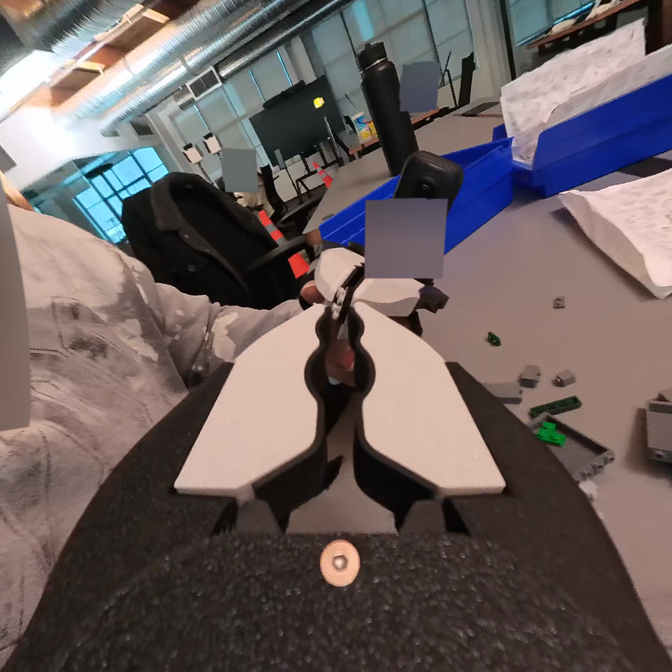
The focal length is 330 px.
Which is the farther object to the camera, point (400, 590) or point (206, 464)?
point (206, 464)

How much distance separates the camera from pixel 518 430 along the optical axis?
75 millimetres

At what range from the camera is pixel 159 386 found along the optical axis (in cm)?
30.2

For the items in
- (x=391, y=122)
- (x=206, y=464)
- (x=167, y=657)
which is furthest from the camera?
(x=391, y=122)

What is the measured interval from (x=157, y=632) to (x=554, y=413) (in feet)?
0.873

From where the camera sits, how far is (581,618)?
0.146 feet

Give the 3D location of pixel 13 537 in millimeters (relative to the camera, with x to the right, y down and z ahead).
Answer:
(-165, 103, 176)

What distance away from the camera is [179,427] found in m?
0.077

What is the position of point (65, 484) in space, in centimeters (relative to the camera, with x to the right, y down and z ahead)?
(-15.9, 8.8, 20.2)

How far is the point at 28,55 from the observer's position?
2870 mm

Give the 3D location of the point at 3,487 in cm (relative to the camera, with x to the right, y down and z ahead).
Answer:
(-17.4, 7.9, 17.9)

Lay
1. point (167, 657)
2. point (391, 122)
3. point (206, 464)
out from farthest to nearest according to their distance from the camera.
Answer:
1. point (391, 122)
2. point (206, 464)
3. point (167, 657)

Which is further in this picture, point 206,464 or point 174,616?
point 206,464

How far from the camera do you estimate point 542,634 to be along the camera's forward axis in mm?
43

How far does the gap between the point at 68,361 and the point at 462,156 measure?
66.0 cm

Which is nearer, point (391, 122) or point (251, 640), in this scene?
point (251, 640)

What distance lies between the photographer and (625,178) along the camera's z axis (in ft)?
1.540

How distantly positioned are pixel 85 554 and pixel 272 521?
30mm

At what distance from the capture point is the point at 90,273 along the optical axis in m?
0.306

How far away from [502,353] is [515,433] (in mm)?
262

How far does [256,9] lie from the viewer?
13.655ft

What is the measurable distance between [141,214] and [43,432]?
0.907 m

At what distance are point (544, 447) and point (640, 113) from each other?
629mm
